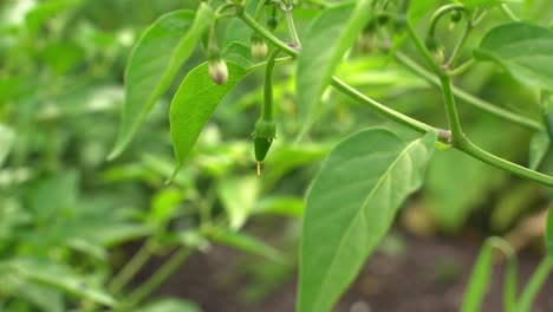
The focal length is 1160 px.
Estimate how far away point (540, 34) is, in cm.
36.8
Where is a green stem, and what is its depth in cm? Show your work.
Pixel: (470, 97)
Endpoints: (395, 56), (542, 130)
Size in the image = √((542 − 395)² + (130 − 56)²) = 165 px
Real size ≈ 7.5 cm
Distance from the camera = focal length × real size ÷ size in the image = 1160 × 7.5 ÷ 165 = 52.7 cm
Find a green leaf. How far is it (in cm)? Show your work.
Pixel: (157, 65)
Endpoints: (109, 157), (202, 4)
Size in the image = √((202 − 109)² + (157 − 4)²) = 179 px
Real size ≈ 5.4 cm
Distance from the camera = focal length × real size ÷ size in the image = 1160 × 5.4 ÷ 179 = 35.0 cm
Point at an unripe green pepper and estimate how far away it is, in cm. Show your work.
Pixel: (262, 137)
Endpoints: (259, 161), (266, 121)
Size in the image = √((266 − 259)² + (161 − 121)²) = 41 px
Real size ≈ 1.4 cm
Distance from the camera = focal length × real size ÷ size in the image = 1160 × 1.4 ÷ 41 = 39.6 cm
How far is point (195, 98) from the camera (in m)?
0.38
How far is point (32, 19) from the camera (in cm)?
69.1
